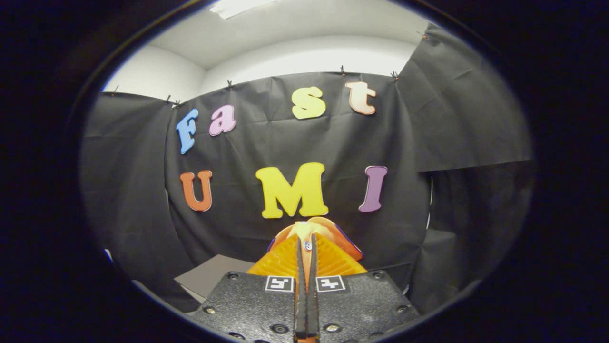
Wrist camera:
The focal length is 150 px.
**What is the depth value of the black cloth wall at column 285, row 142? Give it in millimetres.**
roughly 801 mm

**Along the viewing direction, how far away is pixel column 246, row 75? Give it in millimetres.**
roughly 1025 mm

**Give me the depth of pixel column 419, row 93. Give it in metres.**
roughly 0.556 m

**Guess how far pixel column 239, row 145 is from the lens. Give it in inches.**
roughly 32.5 in

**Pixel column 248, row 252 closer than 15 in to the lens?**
nope

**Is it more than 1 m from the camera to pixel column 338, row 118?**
nope

